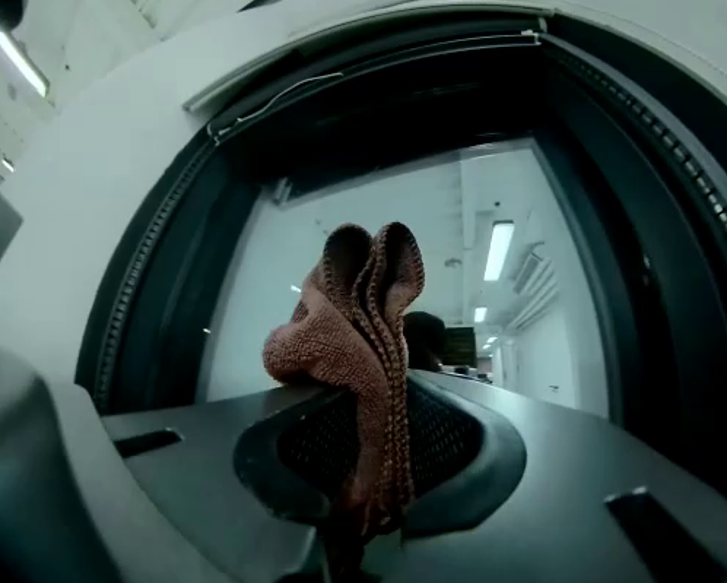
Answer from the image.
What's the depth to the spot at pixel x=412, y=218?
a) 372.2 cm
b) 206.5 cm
b

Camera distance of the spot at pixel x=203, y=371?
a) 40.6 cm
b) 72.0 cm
a

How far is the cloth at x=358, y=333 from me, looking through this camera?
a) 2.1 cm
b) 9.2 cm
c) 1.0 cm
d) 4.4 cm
b

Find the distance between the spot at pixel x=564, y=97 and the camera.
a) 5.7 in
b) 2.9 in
a

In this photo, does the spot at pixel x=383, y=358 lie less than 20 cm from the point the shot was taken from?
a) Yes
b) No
a

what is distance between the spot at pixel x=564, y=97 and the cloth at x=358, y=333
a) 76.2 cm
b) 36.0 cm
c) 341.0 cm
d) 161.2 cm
b

